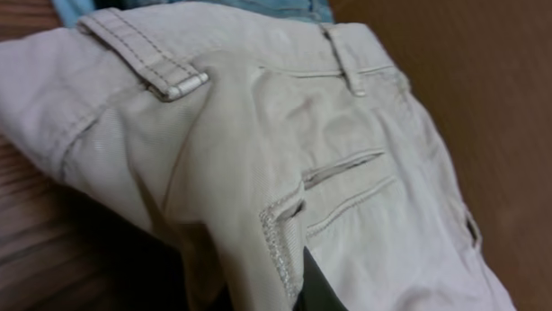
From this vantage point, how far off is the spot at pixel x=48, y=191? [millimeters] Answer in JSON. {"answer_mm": 116}
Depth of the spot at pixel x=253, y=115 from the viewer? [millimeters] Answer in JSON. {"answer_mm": 122}
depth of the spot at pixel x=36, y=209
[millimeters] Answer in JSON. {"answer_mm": 112}
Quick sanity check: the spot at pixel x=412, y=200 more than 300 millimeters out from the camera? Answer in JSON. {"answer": false}
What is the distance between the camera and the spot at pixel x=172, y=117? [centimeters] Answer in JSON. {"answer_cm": 10.4}
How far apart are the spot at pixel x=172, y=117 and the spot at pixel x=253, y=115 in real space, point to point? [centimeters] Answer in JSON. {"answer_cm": 3.4}
